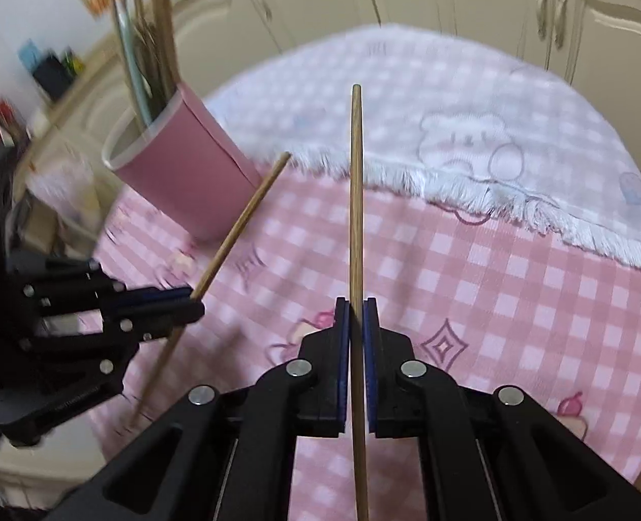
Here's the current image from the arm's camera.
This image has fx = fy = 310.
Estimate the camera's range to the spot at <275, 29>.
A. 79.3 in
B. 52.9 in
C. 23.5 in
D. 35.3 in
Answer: D
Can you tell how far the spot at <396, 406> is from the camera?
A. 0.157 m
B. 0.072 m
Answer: B
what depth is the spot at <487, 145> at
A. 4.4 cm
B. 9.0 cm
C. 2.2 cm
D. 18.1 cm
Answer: D
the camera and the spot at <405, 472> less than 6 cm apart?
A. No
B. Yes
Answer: A
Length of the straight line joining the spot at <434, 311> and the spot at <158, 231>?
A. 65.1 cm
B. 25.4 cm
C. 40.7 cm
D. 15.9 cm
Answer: B
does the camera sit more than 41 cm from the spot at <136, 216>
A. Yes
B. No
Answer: B
